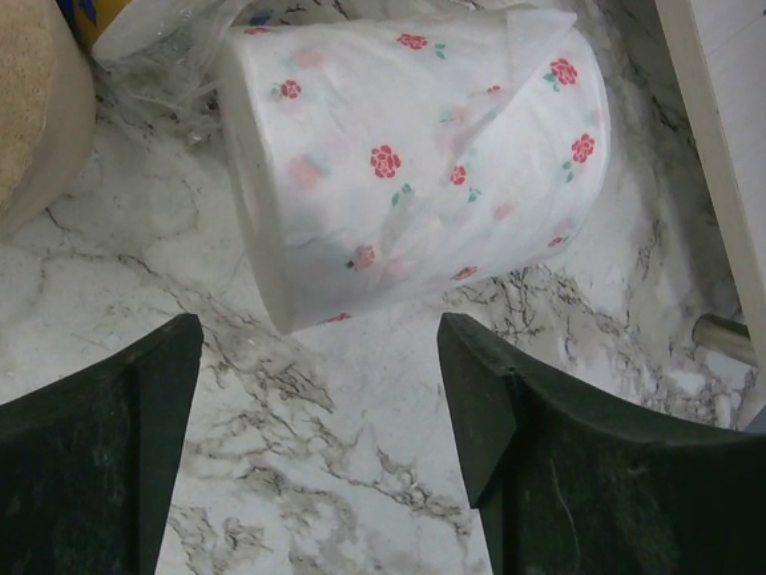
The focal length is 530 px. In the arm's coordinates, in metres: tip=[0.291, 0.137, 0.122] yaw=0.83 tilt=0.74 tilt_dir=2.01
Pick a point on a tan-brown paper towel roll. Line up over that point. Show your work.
Tan-brown paper towel roll: at (4, 96)
Spot straight below the gripper: (304, 307)
Gap right in the picture ~ -0.071 m
Gap up in the picture ~ 0.060 m
Picture right, in the arm's axes = (cos(yaw), sin(yaw)) = (cos(0.83), sin(0.83)) = (0.675, 0.738)
Picture up, in the arm's axes = (-sin(yaw), cos(yaw)) = (-0.738, 0.675)
Move = gap right * picture right + gap up * picture up = -0.071 * (0.675, 0.738) + 0.060 * (-0.738, 0.675) = (-0.092, -0.012) m
Target = tip + move = (0.291, 0.137) + (-0.092, -0.012) = (0.199, 0.125) m
Length of the move = sqrt((-0.092)**2 + (-0.012)**2) = 0.093 m
Already lined up (within 0.02 m)? 0.093 >= 0.02, so no
